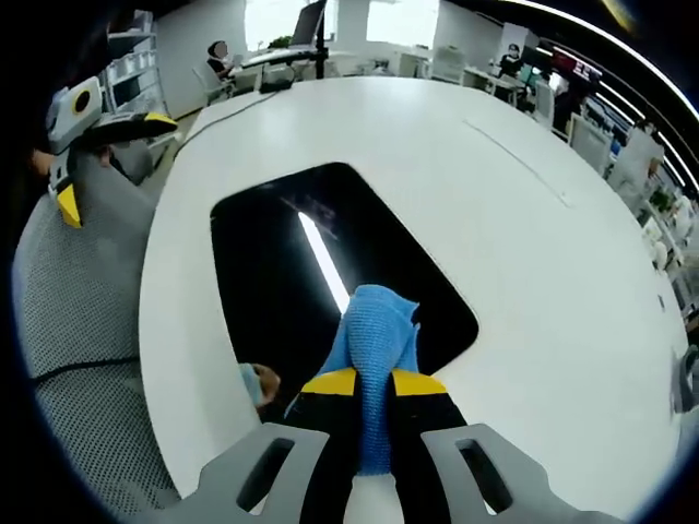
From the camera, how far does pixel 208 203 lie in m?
0.20

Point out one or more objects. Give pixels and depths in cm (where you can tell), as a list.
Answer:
- mirror (284,262)
- grey mesh chair (76,328)
- table (524,218): 22.3 cm
- blue cleaning cloth (375,344): 10.7 cm

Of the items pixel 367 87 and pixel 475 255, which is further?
pixel 367 87

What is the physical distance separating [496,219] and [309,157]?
8.83 inches

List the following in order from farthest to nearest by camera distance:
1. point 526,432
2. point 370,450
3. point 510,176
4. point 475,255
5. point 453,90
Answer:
point 453,90, point 510,176, point 475,255, point 526,432, point 370,450

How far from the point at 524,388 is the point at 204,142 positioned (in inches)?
21.01

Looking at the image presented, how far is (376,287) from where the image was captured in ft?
0.42

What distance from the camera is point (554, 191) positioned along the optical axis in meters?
0.28

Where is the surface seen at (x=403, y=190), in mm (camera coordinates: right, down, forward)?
(39, -79, 223)

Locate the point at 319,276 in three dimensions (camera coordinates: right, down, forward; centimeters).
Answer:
(-3.2, 0.6, 15.8)

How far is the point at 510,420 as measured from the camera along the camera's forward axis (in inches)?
4.37

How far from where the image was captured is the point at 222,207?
0.19m

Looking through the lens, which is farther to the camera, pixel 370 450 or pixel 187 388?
pixel 187 388

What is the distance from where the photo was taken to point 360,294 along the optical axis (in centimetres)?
12.5

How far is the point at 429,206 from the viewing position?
0.21 metres

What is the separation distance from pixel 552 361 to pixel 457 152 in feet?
0.97

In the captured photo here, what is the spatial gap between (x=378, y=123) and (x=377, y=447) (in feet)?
1.30

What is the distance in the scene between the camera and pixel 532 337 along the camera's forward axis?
0.15 metres
